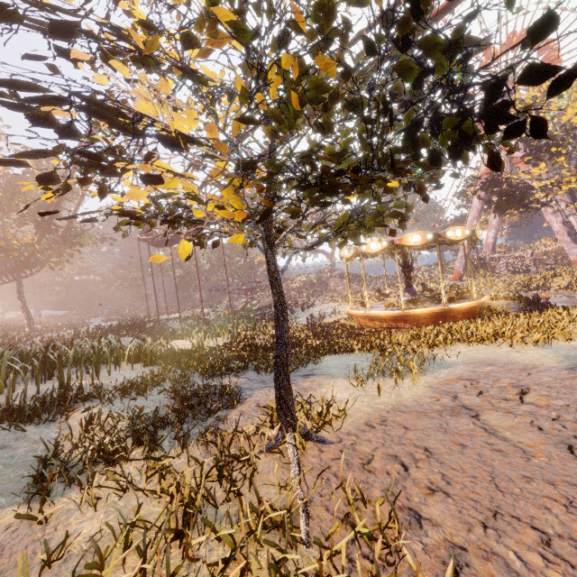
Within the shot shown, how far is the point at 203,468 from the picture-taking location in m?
3.00

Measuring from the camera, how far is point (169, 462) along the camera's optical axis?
3736 millimetres

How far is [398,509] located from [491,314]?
15.5 meters

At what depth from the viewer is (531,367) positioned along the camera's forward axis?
18.7 feet

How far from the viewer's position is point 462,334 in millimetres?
7848

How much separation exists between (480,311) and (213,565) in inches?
677

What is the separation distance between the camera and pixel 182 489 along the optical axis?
3.03 m

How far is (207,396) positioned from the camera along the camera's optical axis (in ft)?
19.8

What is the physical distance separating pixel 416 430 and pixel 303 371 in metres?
3.51

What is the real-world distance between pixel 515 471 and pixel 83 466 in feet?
15.7

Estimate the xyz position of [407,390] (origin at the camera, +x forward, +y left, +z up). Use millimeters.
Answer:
(5387, -2214, -1911)

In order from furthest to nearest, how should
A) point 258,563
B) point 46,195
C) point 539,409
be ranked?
point 539,409
point 46,195
point 258,563

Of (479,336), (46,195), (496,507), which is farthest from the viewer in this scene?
(479,336)

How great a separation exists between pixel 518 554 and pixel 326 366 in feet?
17.5

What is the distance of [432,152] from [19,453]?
622cm

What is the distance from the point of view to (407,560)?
223 centimetres

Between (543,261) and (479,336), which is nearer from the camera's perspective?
(479,336)

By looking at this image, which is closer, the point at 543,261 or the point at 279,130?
the point at 279,130

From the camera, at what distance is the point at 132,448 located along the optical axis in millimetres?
3971

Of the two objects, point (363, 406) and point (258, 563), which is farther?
point (363, 406)

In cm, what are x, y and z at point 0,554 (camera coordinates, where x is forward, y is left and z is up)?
(234, 233, -215)

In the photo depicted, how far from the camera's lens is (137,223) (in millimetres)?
2740

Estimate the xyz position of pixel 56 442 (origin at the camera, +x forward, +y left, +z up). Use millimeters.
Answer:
(3971, 3195, -2116)
